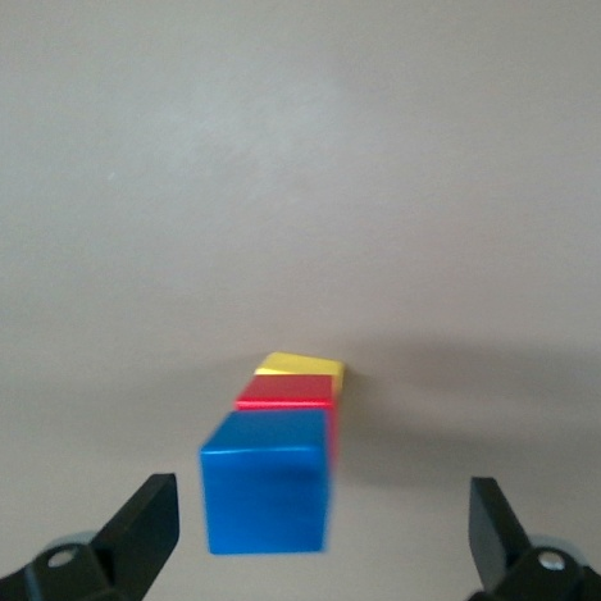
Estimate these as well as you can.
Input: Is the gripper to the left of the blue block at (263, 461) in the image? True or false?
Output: False.
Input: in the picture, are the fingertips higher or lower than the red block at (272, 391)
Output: The fingertips are lower in the picture.
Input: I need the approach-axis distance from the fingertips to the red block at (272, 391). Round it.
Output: Roughly 10 centimeters ahead of the tips.
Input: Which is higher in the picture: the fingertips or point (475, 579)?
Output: In the picture, the fingertips appear higher than point (475, 579).
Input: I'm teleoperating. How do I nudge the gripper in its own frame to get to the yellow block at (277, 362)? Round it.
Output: Approximately 4 centimeters to the left, 1 centimeter up and 16 centimeters forward.
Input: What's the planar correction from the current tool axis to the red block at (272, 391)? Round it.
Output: The move is 4 centimeters to the left and 1 centimeter up.
